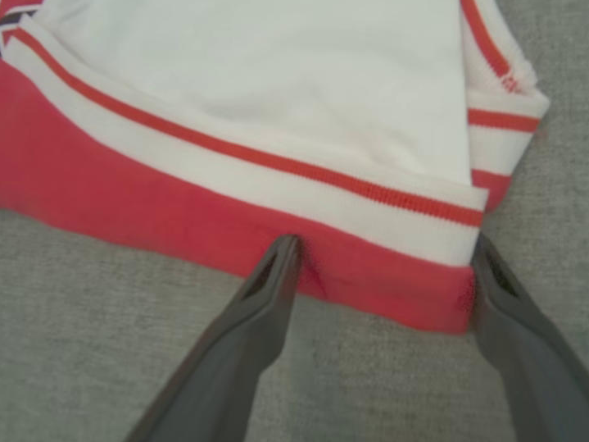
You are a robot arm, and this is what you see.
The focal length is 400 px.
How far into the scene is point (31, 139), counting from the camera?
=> 14 centimeters
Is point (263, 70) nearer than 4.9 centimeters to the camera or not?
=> no
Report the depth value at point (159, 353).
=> 12 centimeters
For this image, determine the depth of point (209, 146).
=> 12 centimeters
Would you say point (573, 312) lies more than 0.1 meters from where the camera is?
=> no
